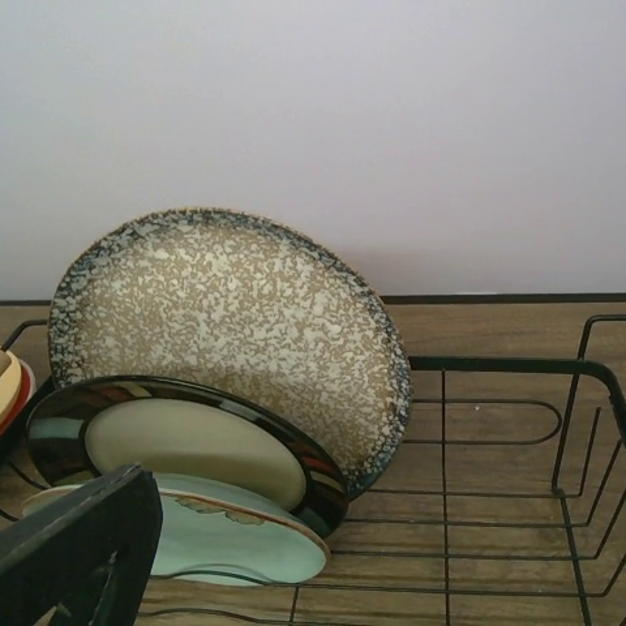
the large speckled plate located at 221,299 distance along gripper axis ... 0.256 m
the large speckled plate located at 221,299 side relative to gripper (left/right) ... left
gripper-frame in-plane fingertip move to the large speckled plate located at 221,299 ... left 0.121 m and down 0.072 m
